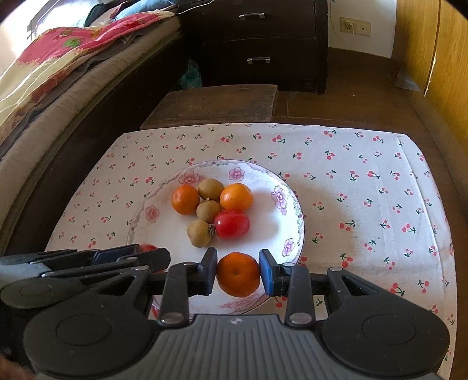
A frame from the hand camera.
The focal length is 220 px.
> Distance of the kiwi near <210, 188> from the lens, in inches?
About 9.6 in from the camera.
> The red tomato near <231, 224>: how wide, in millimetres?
roughly 35 mm
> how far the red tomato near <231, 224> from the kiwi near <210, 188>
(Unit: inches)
Approximately 2.2 in.
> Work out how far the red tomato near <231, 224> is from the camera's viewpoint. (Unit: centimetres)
About 21.3 cm.
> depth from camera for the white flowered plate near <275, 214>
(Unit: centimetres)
The depth is 23.0 cm.
